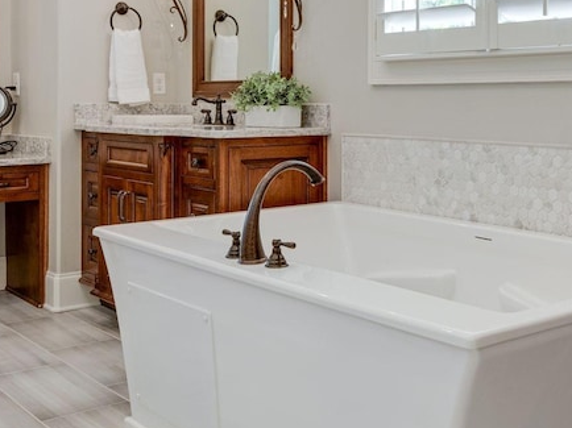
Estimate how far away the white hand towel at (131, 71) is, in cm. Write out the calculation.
Edges: (129, 28), (128, 105)
Real size ~ 39.0 cm
Size in pixels = sqrt((129 - 128)**2 + (105 - 28)**2) = 77 px
Focal length ~ 890 px
Distance = focal length * real size / size in pixels = 890 * 39.0 / 77 = 450.8 cm
